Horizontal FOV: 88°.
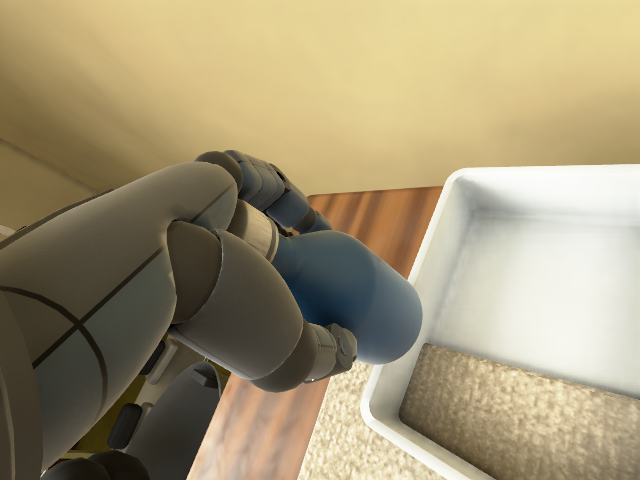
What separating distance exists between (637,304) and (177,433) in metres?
1.483

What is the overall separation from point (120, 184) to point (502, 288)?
1878 millimetres

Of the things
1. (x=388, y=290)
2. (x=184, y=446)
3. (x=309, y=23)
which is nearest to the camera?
(x=388, y=290)

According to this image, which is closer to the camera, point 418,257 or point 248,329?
point 248,329

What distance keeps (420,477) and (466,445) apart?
40 mm

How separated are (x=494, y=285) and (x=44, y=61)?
45.22 inches

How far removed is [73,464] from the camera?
0.840 metres

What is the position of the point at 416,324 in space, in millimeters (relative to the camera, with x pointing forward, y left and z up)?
(182, -53, -47)

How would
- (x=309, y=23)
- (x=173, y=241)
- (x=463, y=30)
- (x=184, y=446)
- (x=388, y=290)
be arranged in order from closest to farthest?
(x=173, y=241) < (x=388, y=290) < (x=463, y=30) < (x=309, y=23) < (x=184, y=446)

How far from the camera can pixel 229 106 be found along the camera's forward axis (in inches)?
29.46

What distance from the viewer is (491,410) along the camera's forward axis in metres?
0.222

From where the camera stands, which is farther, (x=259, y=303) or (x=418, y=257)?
(x=418, y=257)

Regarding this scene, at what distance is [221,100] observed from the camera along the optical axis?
2.423ft

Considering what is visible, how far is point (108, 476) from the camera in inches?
33.76

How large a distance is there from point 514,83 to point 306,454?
1.716 ft

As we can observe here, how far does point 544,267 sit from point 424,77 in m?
0.368

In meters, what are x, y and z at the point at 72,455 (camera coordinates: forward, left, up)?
(1.513, 1.131, -0.985)

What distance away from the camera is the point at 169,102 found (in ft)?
2.697

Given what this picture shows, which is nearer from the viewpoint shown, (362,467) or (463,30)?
(362,467)

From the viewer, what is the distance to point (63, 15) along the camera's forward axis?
0.666 meters

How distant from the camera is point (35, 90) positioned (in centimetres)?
103.3

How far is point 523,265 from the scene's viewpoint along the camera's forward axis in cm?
26.2

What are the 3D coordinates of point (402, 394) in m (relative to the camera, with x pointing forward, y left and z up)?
(0.257, -0.064, -0.120)
